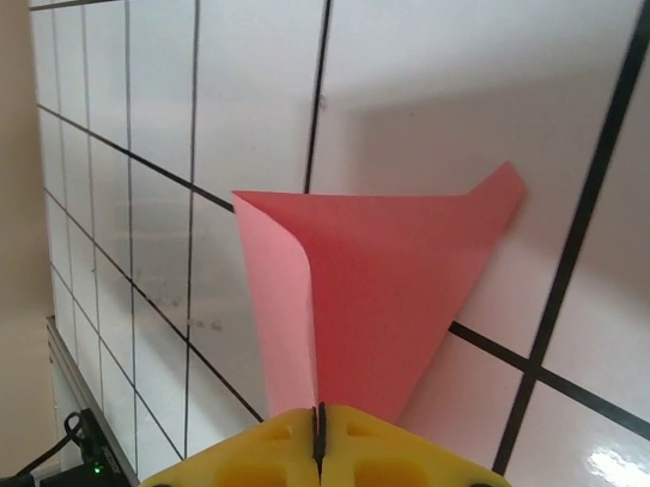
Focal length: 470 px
Who's closer to the camera, the red paper at pixel (382, 291) or the spot at (103, 224)?
Answer:
the red paper at pixel (382, 291)
What's the depth to the spot at (451, 236)? Give it in m.
Answer:
approx. 0.127 m
Of the two, the spot at (81, 320) and the spot at (547, 320), which is closest to the camera?
Answer:
the spot at (547, 320)
What depth would a depth sensor at the camera report for the spot at (366, 225)? Give it in m.
Answer:
approx. 0.123 m
The spot at (554, 241) — depth? Give it in m.
Answer:
approx. 0.116 m
